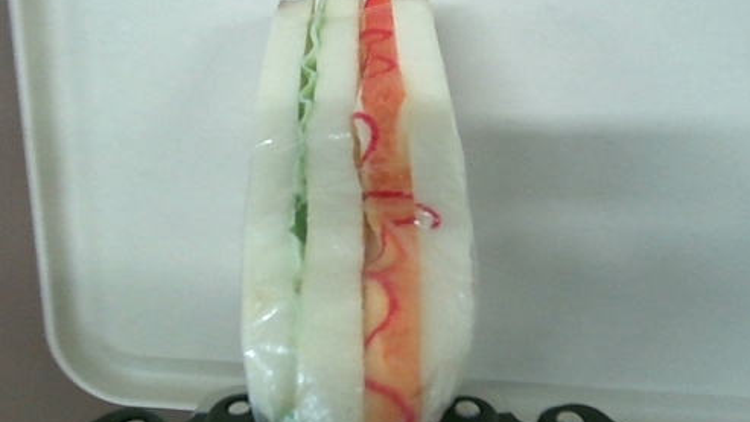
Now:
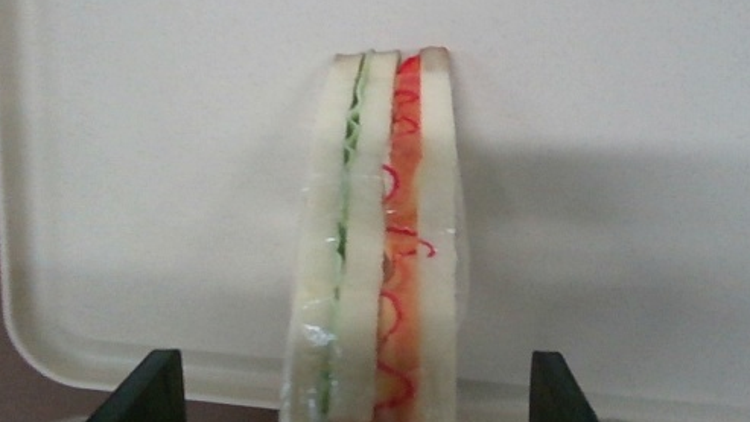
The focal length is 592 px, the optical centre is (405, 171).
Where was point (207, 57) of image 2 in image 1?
[245, 59]
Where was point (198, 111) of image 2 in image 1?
[238, 117]
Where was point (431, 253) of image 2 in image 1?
moved
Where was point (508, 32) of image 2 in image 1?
[562, 19]
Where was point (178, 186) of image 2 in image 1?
[220, 195]
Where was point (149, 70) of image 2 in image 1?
[185, 76]
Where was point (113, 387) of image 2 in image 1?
[161, 403]
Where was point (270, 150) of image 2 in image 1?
hidden
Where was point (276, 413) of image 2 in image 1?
out of view
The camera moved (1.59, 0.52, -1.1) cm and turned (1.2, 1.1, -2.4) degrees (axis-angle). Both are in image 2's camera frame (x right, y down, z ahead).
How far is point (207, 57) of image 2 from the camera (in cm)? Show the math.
In image 1: (245, 59)
Lens distortion: small
Corrected for the turn = (245, 59) rotated by (-1.2, -1.1, 2.4) degrees = (238, 64)
Parallax in x = 238 − 207 = 31 px
Pixels from centre = 238 − 405 = -167 px
Depth = (focal length × move right − pixels from centre × move ahead) ÷ parallax = (592 × 1.59 − (-167) × (-1.1)) ÷ 31 = (941.28 − 183.7) ÷ 31 = 757.58 ÷ 31 = 24.4 cm
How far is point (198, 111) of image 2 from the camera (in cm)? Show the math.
In image 1: (238, 117)
Lens distortion: small
Corrected for the turn = (238, 117) rotated by (-1.2, -1.1, 2.4) degrees = (228, 122)
Parallax in x = 228 − 198 = 30 px
Pixels from centre = 228 − 405 = -177 px
Depth = (focal length × move right − pixels from centre × move ahead) ÷ parallax = (592 × 1.59 − (-177) × (-1.1)) ÷ 30 = (941.28 − 194.7) ÷ 30 = 746.58 ÷ 30 = 24.9 cm
